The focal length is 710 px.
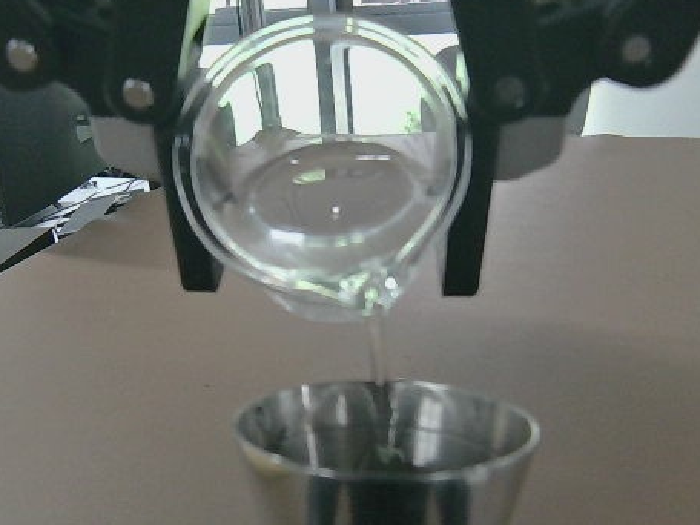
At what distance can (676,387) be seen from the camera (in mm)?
493

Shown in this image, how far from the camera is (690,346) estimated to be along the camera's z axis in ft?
1.771

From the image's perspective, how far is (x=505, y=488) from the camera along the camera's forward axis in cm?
9.2

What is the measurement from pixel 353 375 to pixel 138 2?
0.440 m

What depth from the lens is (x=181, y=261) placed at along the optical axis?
0.163 m

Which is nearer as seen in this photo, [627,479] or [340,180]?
[340,180]

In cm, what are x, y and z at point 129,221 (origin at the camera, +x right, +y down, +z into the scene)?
(-28.0, -5.2, 89.6)

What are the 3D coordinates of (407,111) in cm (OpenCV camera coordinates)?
(1.1, -2.9, 13.9)

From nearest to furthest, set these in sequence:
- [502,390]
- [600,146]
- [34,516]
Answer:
[34,516] < [502,390] < [600,146]

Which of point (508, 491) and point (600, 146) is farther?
point (600, 146)

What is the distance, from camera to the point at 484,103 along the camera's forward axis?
126 millimetres

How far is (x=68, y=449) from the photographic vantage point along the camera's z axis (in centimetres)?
46.7

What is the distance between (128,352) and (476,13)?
0.527 metres

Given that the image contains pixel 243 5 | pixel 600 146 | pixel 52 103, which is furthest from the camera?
pixel 243 5

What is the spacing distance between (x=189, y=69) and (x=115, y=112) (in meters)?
0.015

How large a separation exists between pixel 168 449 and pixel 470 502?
1.343 feet

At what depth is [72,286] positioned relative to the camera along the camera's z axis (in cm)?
72.1

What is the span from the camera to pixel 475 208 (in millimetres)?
147

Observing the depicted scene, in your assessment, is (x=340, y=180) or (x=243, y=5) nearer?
(x=340, y=180)

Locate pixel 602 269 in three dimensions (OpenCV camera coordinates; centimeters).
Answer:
(23.4, 0.7, 67.5)

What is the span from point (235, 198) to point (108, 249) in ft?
2.326

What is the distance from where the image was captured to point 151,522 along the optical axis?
0.399 meters

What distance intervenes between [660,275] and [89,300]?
53.5cm
